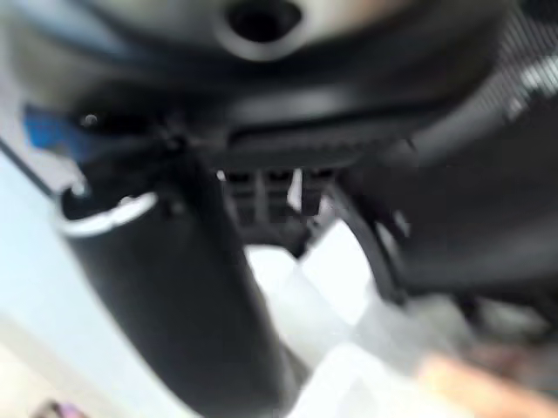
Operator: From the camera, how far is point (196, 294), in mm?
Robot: roughly 62 millimeters
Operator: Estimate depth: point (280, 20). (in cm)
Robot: roughly 4.0 centimeters
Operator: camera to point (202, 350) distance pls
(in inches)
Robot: roughly 2.8 inches
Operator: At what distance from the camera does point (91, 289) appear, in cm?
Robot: roughly 6.2 centimeters
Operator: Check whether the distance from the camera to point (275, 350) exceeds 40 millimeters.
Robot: yes
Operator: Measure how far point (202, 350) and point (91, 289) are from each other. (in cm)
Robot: roughly 3.1 centimeters
